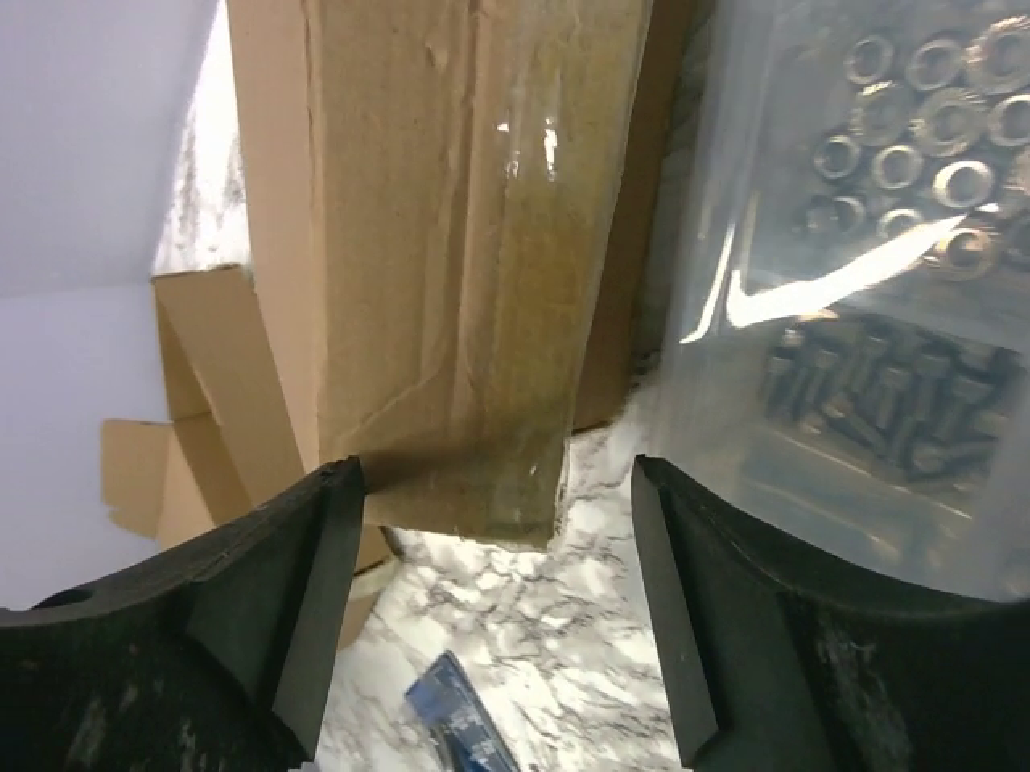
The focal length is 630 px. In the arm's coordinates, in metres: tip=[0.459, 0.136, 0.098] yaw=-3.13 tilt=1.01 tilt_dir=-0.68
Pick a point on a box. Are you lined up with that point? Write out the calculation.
Box: at (435, 145)
Going straight down, the gripper lands at: (495, 473)
Offset right in the picture: about 0.006 m (measured parallel to the ground, though from here the point appears left of the landing spot)
Offset up in the picture: about 0.072 m
Picture right, in the arm's axes = (cos(yaw), sin(yaw)) = (cos(-3.13), sin(-3.13)) = (-1.000, -0.012)
Picture up, in the arm's axes = (-sin(yaw), cos(yaw)) = (0.012, -1.000)
Move = offset right * picture right + offset up * picture up = 0.006 * (-1.000, -0.012) + 0.072 * (0.012, -1.000) = (-0.005, -0.072) m
New position = tip + move = (0.459, 0.136) + (-0.005, -0.072) = (0.454, 0.064) m
Length of the move = sqrt((-0.005)^2 + (-0.072)^2) = 0.072 m
Lined up (within 0.02 m)? 0.072 >= 0.02, so no
